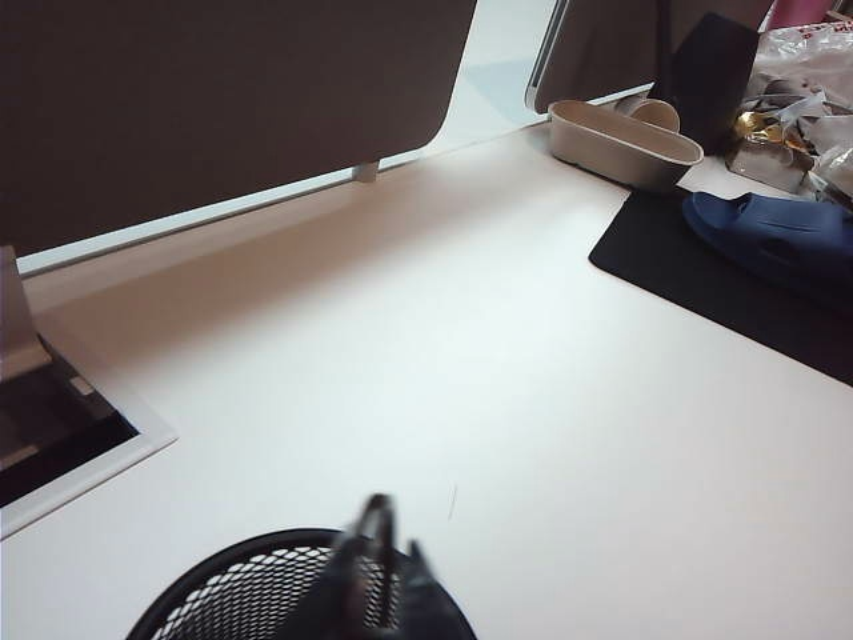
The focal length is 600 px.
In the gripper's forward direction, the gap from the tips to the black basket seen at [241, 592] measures 0.044 meters.
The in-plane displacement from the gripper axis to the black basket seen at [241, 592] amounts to 0.045 meters left and 0.066 meters down.
